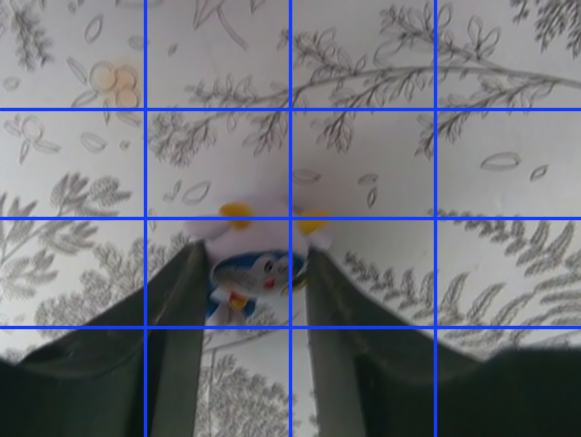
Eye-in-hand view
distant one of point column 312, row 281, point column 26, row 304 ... point column 26, row 304
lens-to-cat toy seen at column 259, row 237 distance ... 13 cm
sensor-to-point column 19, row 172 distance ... 18 cm
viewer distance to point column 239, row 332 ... 17 cm
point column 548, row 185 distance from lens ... 13 cm
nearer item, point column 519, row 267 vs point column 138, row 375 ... point column 138, row 375
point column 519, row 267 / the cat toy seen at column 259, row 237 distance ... 7 cm
